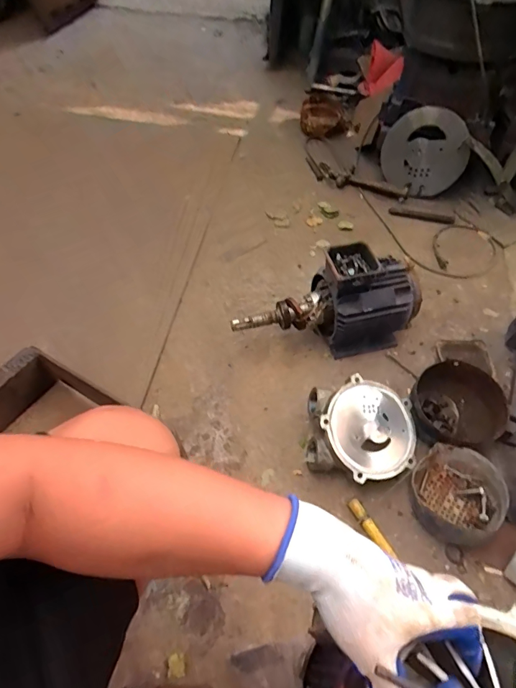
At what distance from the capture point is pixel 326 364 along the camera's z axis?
3.386ft

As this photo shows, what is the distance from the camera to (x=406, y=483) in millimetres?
847

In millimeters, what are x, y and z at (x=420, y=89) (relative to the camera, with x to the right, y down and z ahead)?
(502, -785, 1301)

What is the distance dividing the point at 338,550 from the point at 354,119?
165.0 centimetres

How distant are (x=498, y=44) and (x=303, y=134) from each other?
0.636 m

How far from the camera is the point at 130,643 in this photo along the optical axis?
71.0cm

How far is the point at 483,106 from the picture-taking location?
4.058ft

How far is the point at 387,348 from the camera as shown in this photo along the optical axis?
105.7 centimetres

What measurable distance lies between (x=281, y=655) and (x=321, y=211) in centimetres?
116.7

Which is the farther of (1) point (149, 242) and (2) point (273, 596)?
(1) point (149, 242)

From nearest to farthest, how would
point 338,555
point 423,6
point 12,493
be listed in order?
point 12,493, point 338,555, point 423,6

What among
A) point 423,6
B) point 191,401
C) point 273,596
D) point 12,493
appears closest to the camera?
point 12,493

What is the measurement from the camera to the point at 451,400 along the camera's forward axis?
0.984m

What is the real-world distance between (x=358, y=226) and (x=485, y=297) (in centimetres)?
43.0

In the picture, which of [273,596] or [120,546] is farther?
[273,596]

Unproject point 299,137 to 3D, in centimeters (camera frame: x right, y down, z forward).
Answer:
(15.4, -75.8, 154.4)

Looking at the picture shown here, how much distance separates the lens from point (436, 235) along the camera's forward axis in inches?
52.14

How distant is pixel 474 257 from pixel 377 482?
800 mm

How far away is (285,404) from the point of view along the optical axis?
3.207 ft

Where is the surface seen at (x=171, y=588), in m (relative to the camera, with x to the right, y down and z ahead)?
(-0.158, 0.445, 0.766)

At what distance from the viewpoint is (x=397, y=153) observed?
1384mm

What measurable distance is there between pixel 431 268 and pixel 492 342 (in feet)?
0.919

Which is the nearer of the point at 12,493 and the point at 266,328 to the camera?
the point at 12,493
